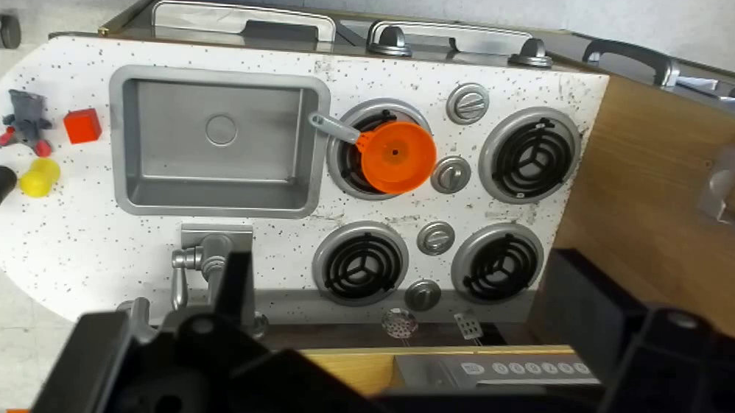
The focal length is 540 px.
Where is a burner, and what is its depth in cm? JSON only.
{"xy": [361, 258], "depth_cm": 72.8}
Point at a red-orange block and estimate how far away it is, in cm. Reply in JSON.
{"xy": [83, 127], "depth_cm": 58.3}
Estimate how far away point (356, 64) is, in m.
0.619
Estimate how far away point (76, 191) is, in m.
0.650
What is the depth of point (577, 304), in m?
0.142
